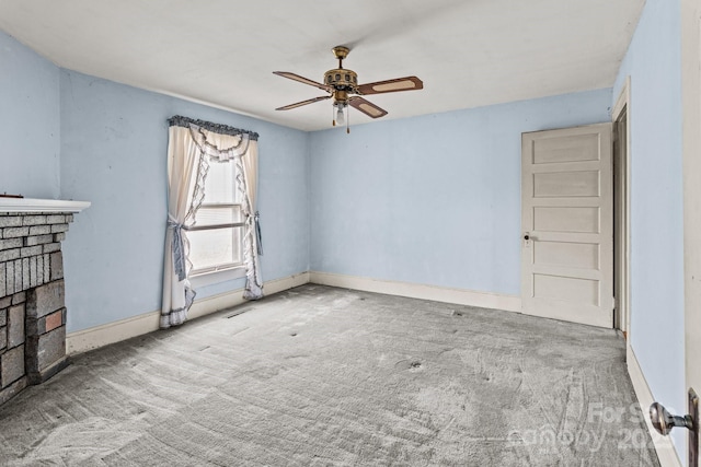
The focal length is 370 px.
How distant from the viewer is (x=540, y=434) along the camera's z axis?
6.96ft

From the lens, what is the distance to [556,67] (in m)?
3.36

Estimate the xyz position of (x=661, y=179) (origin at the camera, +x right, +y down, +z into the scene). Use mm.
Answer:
(1618, -280, 1925)

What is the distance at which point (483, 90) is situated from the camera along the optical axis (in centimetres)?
400

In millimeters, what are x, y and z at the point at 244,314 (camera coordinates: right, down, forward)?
(-1281, 982, 4477)

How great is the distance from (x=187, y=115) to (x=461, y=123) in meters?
3.36

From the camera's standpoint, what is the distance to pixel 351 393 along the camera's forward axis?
8.61ft

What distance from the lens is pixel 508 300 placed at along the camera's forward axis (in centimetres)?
455

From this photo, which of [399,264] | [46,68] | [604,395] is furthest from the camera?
[399,264]

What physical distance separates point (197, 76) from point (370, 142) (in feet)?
8.87

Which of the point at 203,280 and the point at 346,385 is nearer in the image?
the point at 346,385

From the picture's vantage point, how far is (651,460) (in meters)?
1.91

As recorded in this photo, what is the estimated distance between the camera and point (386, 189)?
5457 millimetres

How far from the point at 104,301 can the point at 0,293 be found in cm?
113

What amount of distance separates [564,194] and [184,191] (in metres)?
4.21

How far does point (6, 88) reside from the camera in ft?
8.56

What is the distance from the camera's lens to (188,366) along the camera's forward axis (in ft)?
10.0

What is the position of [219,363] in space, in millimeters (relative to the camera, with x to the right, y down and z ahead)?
(-1104, 1100, 3117)

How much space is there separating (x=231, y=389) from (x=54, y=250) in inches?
71.5

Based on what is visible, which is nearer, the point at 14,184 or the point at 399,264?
the point at 14,184

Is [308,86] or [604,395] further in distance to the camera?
[308,86]

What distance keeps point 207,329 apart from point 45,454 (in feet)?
6.49

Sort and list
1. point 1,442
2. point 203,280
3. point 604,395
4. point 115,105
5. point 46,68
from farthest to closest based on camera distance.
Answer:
point 203,280
point 115,105
point 46,68
point 604,395
point 1,442
